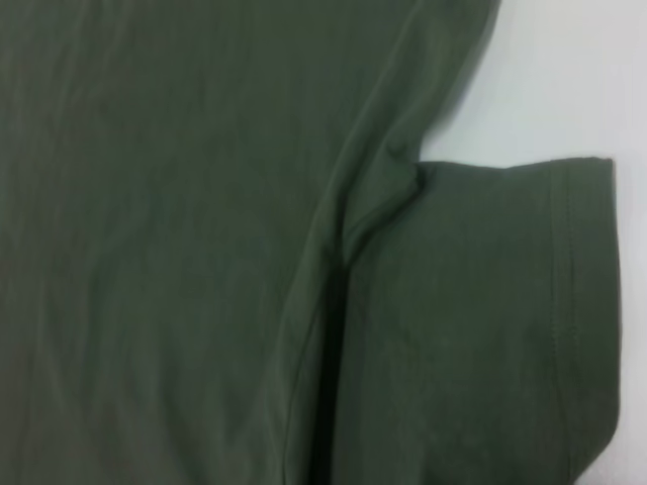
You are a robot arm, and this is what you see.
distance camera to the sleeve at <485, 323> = 215 mm
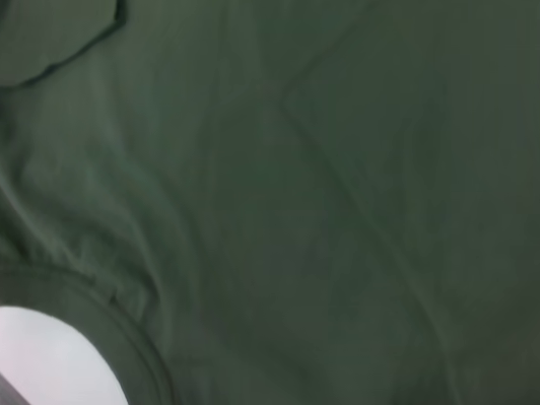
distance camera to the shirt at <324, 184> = 254 mm
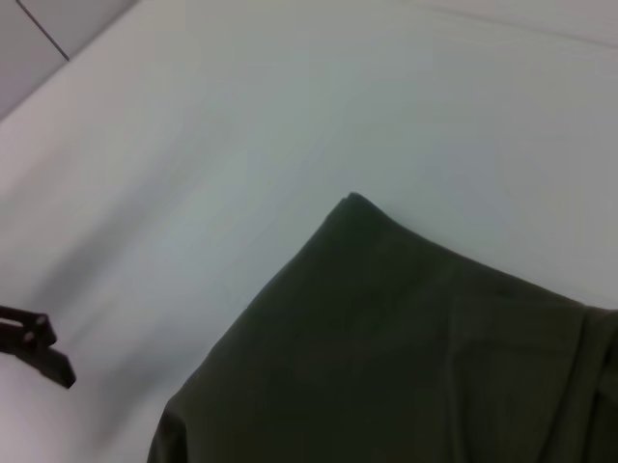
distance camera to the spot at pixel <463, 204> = 394 mm
